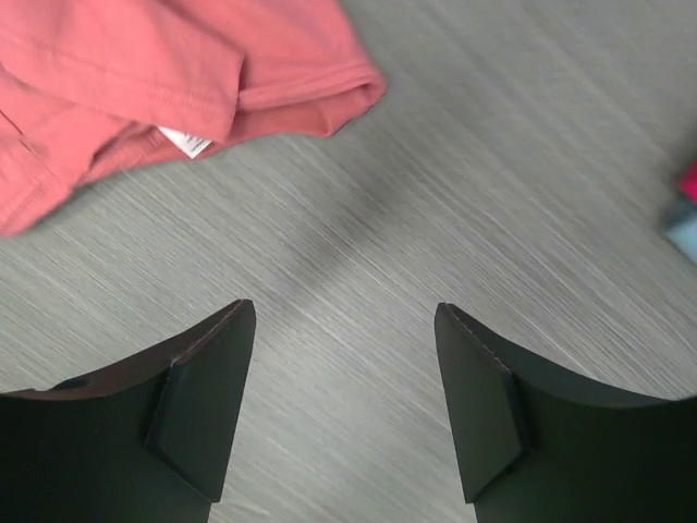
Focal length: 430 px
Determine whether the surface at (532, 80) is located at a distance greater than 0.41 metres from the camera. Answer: no
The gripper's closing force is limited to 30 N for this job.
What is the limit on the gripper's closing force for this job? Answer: The closing force is limited to 30 N.
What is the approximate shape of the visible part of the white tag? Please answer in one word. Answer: Rectangular
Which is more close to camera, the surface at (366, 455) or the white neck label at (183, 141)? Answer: The closer one is the white neck label at (183, 141).
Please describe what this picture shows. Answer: The picture shows two dark gripper fingers above a grey, finely streaked surface, with coral-coloured fabric bearing a white tag on one side and a partly visible pink and light blue item on the other.
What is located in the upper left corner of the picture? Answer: It is a folded piece of coral-coloured fabric.
